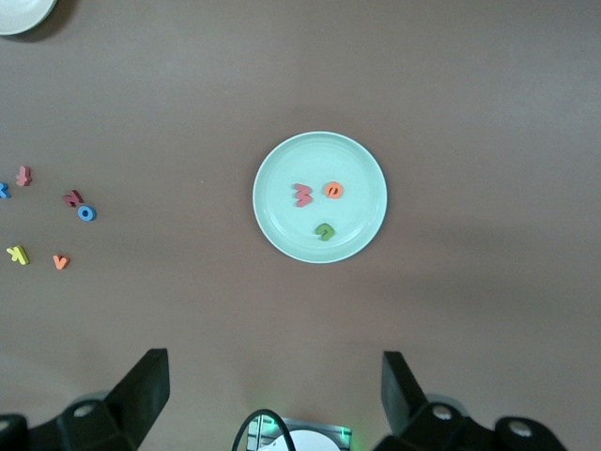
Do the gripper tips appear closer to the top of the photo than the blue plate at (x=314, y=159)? No.
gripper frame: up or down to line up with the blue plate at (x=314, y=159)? It's up.
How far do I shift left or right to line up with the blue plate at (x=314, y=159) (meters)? Probably 0.031 meters right.
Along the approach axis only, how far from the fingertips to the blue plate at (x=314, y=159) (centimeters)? Around 39.3 centimeters to go.
